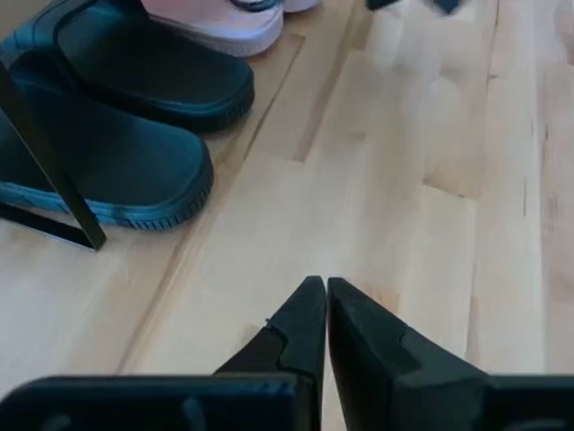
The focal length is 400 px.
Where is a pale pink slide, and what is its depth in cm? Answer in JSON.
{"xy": [239, 32], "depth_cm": 33.7}
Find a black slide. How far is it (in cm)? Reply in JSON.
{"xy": [146, 71], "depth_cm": 29.8}
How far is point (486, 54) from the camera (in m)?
0.39
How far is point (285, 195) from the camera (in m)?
0.28
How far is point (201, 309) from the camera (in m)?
0.24
